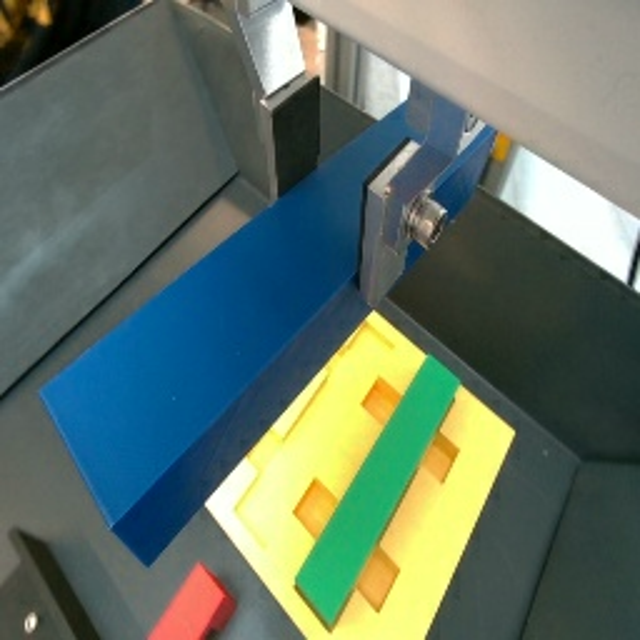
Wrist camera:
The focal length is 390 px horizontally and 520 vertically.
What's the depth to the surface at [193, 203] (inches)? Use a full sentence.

The distance between the lens and the surface at [193, 203] is 22.1 inches.

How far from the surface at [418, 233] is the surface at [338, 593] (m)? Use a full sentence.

The 3D distance between the surface at [338, 593] and the surface at [418, 233] comes to 0.249 meters.

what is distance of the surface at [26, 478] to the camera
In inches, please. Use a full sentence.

The camera is separated from the surface at [26, 478] by 16.1 inches.

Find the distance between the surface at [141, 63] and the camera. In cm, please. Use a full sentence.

The surface at [141, 63] lies at roughly 52.0 centimeters from the camera.

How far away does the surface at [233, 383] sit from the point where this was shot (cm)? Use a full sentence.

From where the picture was taken, the surface at [233, 383] is about 11.7 centimeters away.

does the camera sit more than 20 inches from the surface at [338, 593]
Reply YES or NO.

NO.

